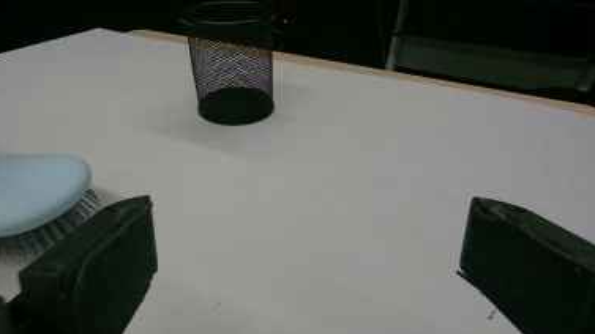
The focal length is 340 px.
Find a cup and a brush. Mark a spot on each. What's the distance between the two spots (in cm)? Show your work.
Cup: pixel (229, 25), depth ≈ 28.4 cm
Brush: pixel (18, 197), depth ≈ 19.1 cm
Difference in the image plane ≈ 17.6 cm
Depth difference = 28.4 − 19.1 = 9.3 cm
Straight-line distance = √(difference in the image plane² + depth difference²) = √(17.6² + 9.3²) = 19.9 cm
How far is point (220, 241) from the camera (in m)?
0.224
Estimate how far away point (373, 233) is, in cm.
23.2
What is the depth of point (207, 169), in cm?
28.7
